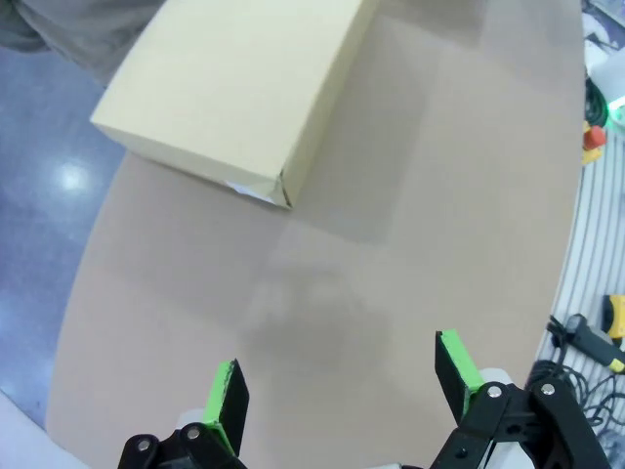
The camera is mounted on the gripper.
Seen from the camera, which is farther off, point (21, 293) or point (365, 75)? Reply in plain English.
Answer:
Ranking point (21, 293) and point (365, 75) by depth, the farther comes out as point (21, 293).
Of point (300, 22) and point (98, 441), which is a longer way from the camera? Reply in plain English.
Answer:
Of point (300, 22) and point (98, 441), the one sitting further away is point (98, 441).
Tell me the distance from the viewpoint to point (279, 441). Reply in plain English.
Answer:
Along the camera's viewing axis, point (279, 441) is 37.3 cm out.
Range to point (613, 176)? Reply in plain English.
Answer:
The depth of point (613, 176) is 53.6 cm.
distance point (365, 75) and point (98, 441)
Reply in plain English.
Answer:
A straight line from point (365, 75) to point (98, 441) would be 61.9 cm long.
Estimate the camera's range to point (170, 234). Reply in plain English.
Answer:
Along the camera's viewing axis, point (170, 234) is 40.6 cm out.
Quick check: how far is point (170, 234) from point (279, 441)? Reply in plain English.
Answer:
Point (170, 234) and point (279, 441) sit about 28.0 cm from each other.
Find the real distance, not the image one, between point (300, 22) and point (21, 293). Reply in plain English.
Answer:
The real-world distance between point (300, 22) and point (21, 293) is approximately 184.5 cm.
